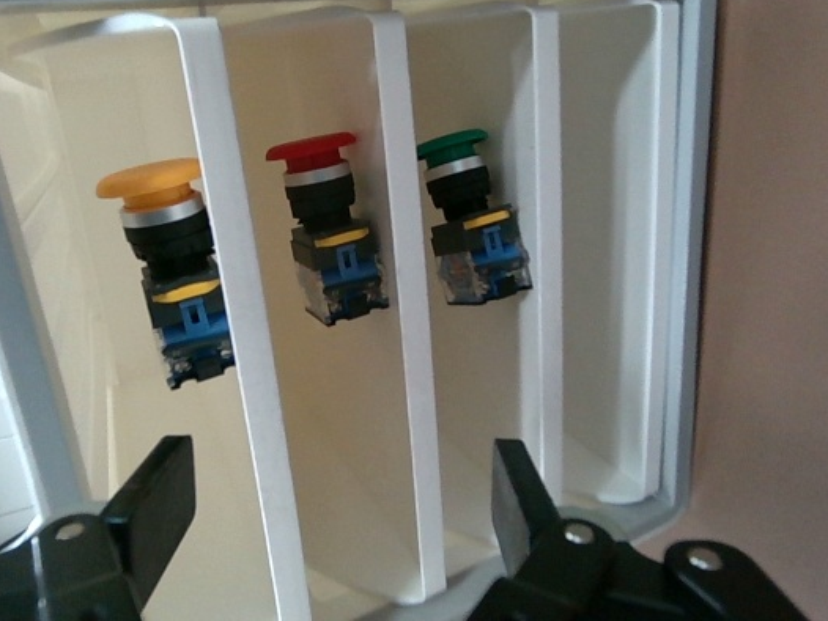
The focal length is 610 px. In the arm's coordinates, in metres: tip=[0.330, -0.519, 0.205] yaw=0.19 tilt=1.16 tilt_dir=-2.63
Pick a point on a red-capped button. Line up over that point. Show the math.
Red-capped button: pixel (314, 153)
Spot straight below the gripper: (819, 314)
Error right in the picture ≈ -0.111 m
Error up in the picture ≈ 0.064 m
Picture right, in the arm's axes = (cos(yaw), sin(yaw)) = (cos(0.19), sin(0.19)) = (0.982, 0.189)
Picture up, in the arm's axes = (-sin(yaw), cos(yaw)) = (-0.189, 0.982)
Move = error right × picture right + error up × picture up = -0.111 × (0.982, 0.189) + 0.064 × (-0.189, 0.982) = (-0.121, 0.042) m
Goal = tip + move = (0.330, -0.519) + (-0.121, 0.042) = (0.209, -0.477) m
Length of the move = √((-0.121)² + 0.042²) = 0.128 m
Lined up before the move (within 0.02 m)? 0.128 ≥ 0.02, so no
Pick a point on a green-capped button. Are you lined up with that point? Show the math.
Green-capped button: pixel (449, 148)
Spot straight below the gripper: (819, 314)
Error right in the picture ≈ -0.110 m
Error up in the picture ≈ 0.059 m
Picture right, in the arm's axes = (cos(yaw), sin(yaw)) = (cos(0.19), sin(0.19)) = (0.982, 0.189)
Picture up, in the arm's axes = (-sin(yaw), cos(yaw)) = (-0.189, 0.982)
Move = error right × picture right + error up × picture up = -0.110 × (0.982, 0.189) + 0.059 × (-0.189, 0.982) = (-0.119, 0.037) m
Goal = tip + move = (0.330, -0.519) + (-0.119, 0.037) = (0.211, -0.482) m
Length of the move = √((-0.119)² + 0.037²) = 0.125 m
Lined up (within 0.02 m)? 0.125 ≥ 0.02, so no
